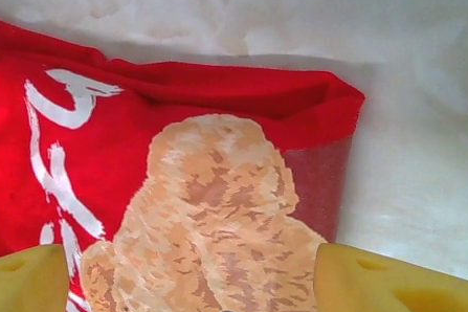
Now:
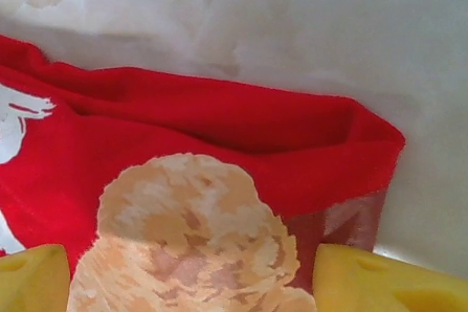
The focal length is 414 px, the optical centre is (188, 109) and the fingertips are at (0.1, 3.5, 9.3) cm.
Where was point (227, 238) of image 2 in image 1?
[242, 167]
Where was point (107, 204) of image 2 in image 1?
[155, 150]
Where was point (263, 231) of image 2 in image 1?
[267, 162]
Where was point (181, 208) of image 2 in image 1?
[209, 149]
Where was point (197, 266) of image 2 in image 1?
[221, 190]
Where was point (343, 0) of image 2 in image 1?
out of view
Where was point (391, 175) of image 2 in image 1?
[356, 121]
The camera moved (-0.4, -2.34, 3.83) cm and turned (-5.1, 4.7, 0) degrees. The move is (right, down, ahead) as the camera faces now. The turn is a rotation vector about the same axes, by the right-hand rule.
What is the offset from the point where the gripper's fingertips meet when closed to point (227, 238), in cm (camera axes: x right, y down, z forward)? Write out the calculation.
Match in image 1: (242, 167)
Lens distortion: small
Without the rotation = (242, 167) rotated by (5.1, -4.7, 0) degrees = (207, 129)
Parallax in y = 129 - 238 = -109 px
Pixels from centre = 129 - 109 = 20 px
Depth = (focal length * move down - pixels from centre * move ahead) / parallax = (414 * (-2.34) - 20 * 3.83) / (-109) = (-968.76 - 76.6) / (-109) = -1045.36 / (-109) = 9.6 cm
Right of the camera = (x - centre x) * depth / focal length = (227 - 188) * 9.6 / 414 = 0.9 cm
Down from the camera = (y - centre y) * depth / focal length = (238 - 109) * 9.6 / 414 = 3.0 cm
Offset = (right, down, depth) - fingertips = (0.9, 3.0, 9.6) - (0.1, 3.5, 9.3) = (0.8, -0.5, 0.3) cm
Between the fingers? yes
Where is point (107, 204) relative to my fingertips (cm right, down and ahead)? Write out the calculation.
Match in image 1: (155, 150)
Lens distortion: small
Without the rotation = (155, 150) rotated by (5.1, -4.7, 0) degrees = (121, 113)
Parallax in y = 113 - 204 = -91 px
Pixels from centre = 113 - 109 = 4 px
Depth = (focal length * move down - pixels from centre * move ahead) / parallax = (414 * (-2.34) - 4 * 3.83) / (-91) = (-968.76 - 15.32) / (-91) = -984.08 / (-91) = 10.8 cm
Right of the camera = (x - centre x) * depth / focal length = (107 - 188) * 10.8 / 414 = -2.1 cm
Down from the camera = (y - centre y) * depth / focal length = (204 - 109) * 10.8 / 414 = 2.5 cm
Offset = (right, down, depth) - fingertips = (-2.1, 2.5, 10.8) - (0.1, 3.5, 9.3) = (-2.2, -1.0, 1.5) cm
Between the fingers? no
